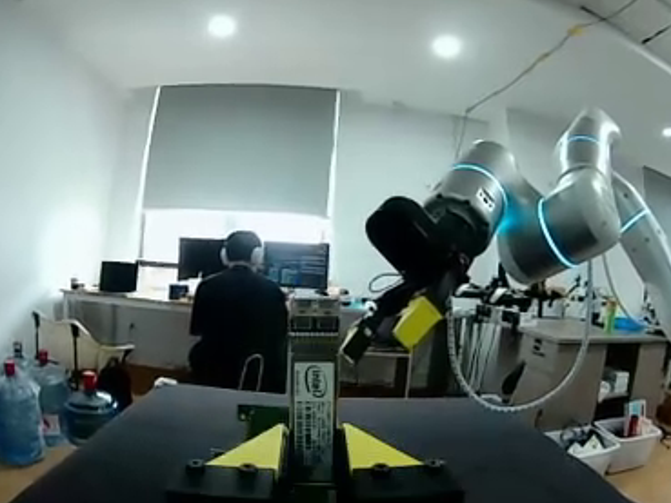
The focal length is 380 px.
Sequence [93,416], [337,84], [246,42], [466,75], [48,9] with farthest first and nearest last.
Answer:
[337,84], [466,75], [246,42], [48,9], [93,416]

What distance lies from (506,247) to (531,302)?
1.826m

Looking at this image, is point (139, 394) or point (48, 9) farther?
point (139, 394)

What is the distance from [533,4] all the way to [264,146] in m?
2.352

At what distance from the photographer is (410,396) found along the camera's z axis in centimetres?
290.5

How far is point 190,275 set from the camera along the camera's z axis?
2.756m

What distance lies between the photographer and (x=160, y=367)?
9.709ft

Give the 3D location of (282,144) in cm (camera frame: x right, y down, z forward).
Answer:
(-43.8, -91.7, 314.6)

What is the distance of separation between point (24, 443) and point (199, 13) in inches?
101.96

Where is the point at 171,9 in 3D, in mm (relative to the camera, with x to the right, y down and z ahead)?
(-989, -1555, 1900)

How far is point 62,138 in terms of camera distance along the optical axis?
7.188 ft

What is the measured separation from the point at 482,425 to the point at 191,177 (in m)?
3.091

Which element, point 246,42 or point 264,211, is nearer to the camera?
point 246,42

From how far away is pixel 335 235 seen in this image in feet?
10.407

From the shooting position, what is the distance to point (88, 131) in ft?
8.257

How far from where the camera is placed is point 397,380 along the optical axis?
2.812 meters

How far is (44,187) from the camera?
2.043 m

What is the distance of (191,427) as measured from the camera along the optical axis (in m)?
0.492

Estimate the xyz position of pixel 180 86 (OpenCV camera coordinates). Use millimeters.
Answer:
(-1400, -1569, 3117)

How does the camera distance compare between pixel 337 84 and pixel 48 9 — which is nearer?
pixel 48 9

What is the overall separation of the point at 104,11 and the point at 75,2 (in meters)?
0.224

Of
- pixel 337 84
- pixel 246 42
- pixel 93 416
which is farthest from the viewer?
pixel 337 84

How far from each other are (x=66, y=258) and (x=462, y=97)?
3488 millimetres
